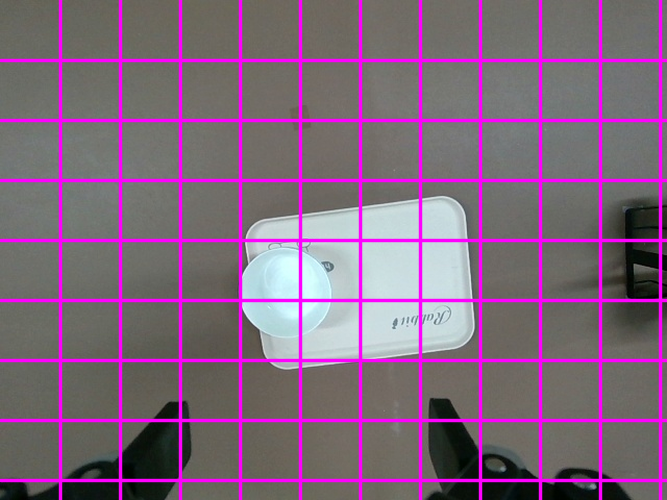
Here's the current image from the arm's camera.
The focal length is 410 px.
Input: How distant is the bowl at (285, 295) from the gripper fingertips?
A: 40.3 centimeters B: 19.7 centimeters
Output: A: 40.3 centimeters
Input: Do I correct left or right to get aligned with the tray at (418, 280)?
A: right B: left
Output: A: right
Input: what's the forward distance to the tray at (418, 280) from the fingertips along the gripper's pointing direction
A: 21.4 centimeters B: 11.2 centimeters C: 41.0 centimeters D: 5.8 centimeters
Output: C: 41.0 centimeters
